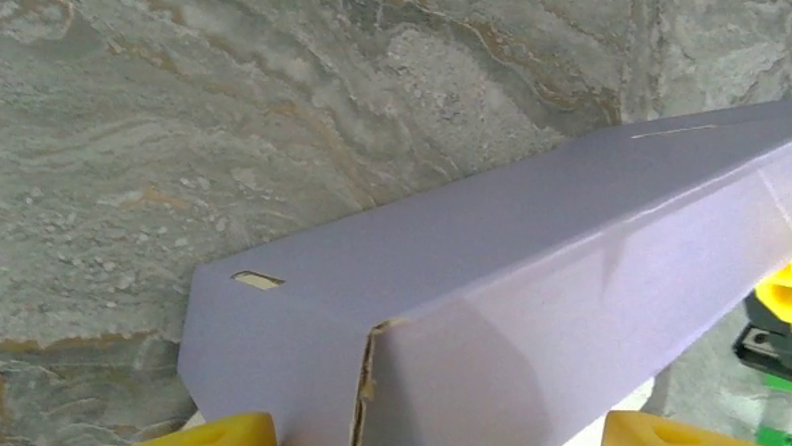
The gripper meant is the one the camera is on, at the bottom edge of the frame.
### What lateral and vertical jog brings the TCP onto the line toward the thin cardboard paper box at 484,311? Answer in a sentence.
The gripper is lined up with the thin cardboard paper box at 484,311 once it moves 0.8 centimetres right and 2.4 centimetres up.

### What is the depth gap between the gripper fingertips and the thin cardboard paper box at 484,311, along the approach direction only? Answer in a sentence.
The approach depth from the fingertips to the thin cardboard paper box at 484,311 is about 0.5 centimetres.

